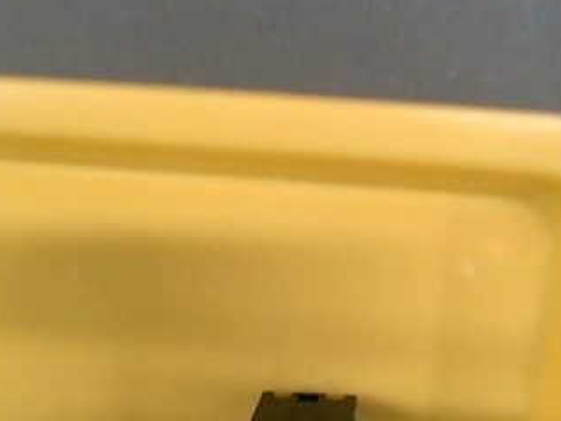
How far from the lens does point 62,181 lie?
21.2 cm

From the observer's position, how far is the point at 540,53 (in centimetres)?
19.3

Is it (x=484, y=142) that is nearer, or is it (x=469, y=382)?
(x=484, y=142)

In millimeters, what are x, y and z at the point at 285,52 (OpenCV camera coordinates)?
(2, -45, 201)

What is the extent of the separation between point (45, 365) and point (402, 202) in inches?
4.92

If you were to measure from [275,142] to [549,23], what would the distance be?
0.275 ft

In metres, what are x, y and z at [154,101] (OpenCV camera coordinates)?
(-0.033, -0.029, 0.186)

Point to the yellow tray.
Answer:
(169, 119)

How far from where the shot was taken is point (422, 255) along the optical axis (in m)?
0.202

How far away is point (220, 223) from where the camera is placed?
0.683 feet

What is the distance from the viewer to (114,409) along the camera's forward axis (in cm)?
21.9

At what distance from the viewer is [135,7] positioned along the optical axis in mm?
205

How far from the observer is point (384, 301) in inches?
8.08

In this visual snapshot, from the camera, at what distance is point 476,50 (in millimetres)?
195

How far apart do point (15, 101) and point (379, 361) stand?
0.129m

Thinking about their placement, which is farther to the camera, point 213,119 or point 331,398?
point 331,398

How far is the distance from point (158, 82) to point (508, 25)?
102mm
